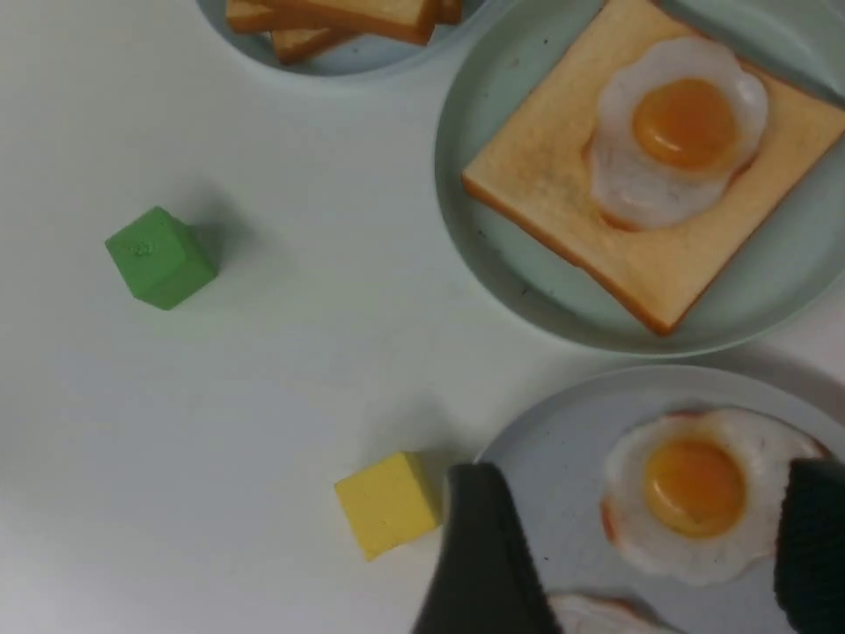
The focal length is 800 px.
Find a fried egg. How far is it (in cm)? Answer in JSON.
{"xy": [683, 123], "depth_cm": 33.6}
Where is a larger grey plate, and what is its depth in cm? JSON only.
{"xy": [554, 459], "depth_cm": 35.2}
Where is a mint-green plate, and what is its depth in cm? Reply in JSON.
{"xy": [475, 220], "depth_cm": 38.2}
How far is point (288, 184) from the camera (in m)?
0.416
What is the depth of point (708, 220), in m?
0.337
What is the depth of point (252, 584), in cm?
38.3
